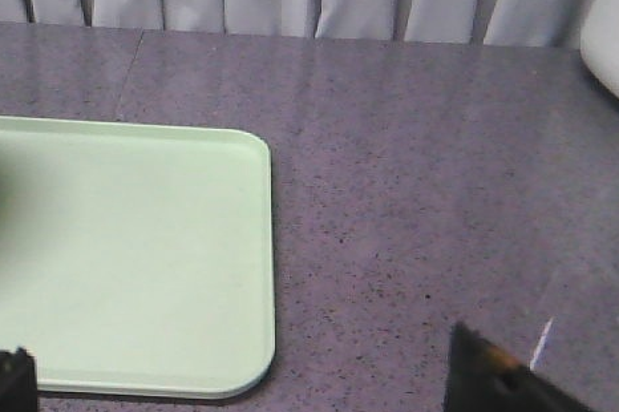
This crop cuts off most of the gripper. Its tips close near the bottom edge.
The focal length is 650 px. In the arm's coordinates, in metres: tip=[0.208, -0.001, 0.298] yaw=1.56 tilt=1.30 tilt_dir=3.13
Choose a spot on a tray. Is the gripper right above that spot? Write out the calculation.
Tray: at (105, 247)
Spot straight below the gripper: below the image
Offset right in the image ≈ -0.083 m
Offset up in the image ≈ 0.260 m
Image right, in the arm's axes = (cos(yaw), sin(yaw)) = (cos(1.56), sin(1.56)) = (0.011, 1.000)
Image up, in the arm's axes = (-sin(yaw), cos(yaw)) = (-1.000, 0.011)
Move = offset right * image right + offset up * image up = -0.083 * (0.011, 1.000) + 0.260 * (-1.000, 0.011) = (-0.261, -0.080) m
Goal = tip + move = (0.208, -0.001) + (-0.261, -0.080) = (-0.053, -0.081) m
Distance to move = sqrt((-0.261)^2 + (-0.080)^2) = 0.273 m
Lined up (within 0.02 m)? 0.273 >= 0.02, so no
